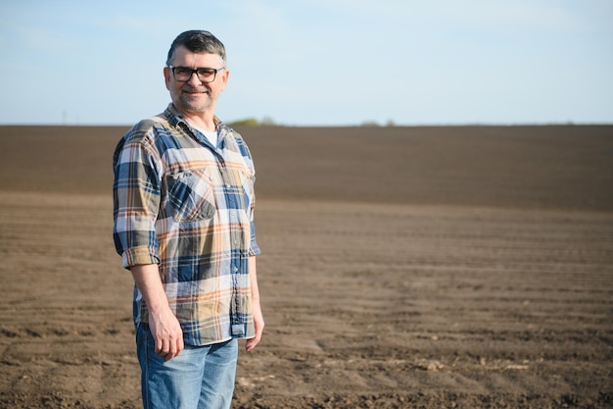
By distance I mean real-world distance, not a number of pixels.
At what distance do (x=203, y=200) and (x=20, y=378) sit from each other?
3.14 m

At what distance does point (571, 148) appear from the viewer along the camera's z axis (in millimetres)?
31562

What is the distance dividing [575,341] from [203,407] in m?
4.38

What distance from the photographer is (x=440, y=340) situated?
550cm

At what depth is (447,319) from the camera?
6.23 m

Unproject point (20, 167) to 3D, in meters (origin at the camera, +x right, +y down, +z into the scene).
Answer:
(-14.15, -1.84, 28.47)

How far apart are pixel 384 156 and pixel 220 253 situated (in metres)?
29.8

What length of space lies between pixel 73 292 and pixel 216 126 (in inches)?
214

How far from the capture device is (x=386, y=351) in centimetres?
518

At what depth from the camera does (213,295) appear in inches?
86.0

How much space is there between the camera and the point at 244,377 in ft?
14.9

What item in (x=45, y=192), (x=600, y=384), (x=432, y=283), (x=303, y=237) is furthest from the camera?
(x=45, y=192)

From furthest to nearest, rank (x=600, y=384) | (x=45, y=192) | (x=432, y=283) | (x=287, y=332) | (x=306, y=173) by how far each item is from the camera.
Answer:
1. (x=306, y=173)
2. (x=45, y=192)
3. (x=432, y=283)
4. (x=287, y=332)
5. (x=600, y=384)

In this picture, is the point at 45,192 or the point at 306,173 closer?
the point at 45,192

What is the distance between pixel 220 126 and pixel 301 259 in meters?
7.29

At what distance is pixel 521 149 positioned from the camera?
31.5 meters

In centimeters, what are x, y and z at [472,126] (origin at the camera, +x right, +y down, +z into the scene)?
(1154, -545, 4006)

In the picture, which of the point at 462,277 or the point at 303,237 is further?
the point at 303,237

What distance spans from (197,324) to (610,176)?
27.2 metres

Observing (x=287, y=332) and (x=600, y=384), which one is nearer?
(x=600, y=384)

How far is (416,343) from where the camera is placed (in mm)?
5402

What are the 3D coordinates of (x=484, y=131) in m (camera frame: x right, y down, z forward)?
(11.56, -4.71, 37.50)

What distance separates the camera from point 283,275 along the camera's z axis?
8.35 metres
